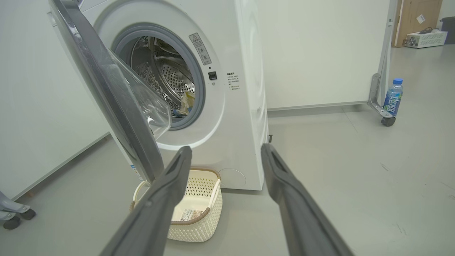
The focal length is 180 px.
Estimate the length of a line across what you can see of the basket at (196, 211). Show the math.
Actual size ~ 22.9 cm
Opposite edges: (188, 241), (209, 170)
Size in the image = sqrt((209 - 188)**2 + (241 - 170)**2) = 74 px
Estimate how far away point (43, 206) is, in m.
0.88
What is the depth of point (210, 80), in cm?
48.8
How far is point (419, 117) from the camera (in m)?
0.85
